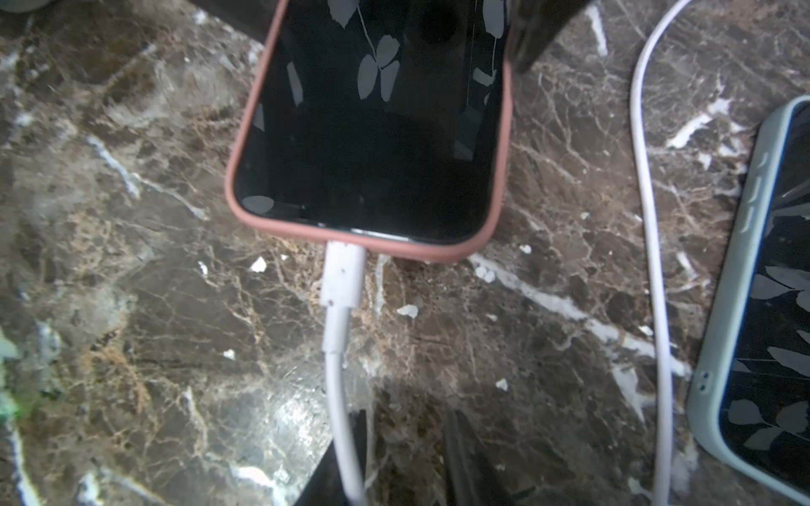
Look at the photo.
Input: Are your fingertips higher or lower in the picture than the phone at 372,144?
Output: In the picture, the fingertips appear lower than the phone at 372,144.
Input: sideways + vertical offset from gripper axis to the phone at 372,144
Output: Go 9 millimetres to the left and 79 millimetres up.
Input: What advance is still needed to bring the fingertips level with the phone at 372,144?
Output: Still 24 millimetres.
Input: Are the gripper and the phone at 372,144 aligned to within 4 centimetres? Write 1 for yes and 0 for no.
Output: 0
